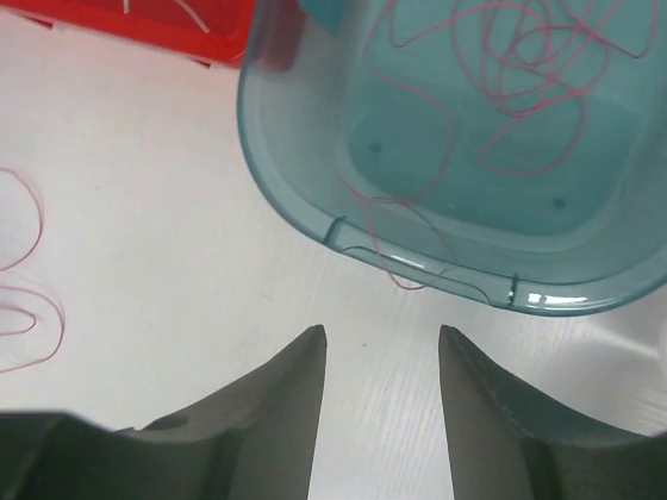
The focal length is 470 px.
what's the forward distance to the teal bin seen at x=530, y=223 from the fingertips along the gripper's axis Approximately 151 mm.
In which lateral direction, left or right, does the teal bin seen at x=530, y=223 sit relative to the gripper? The teal bin seen at x=530, y=223? right.
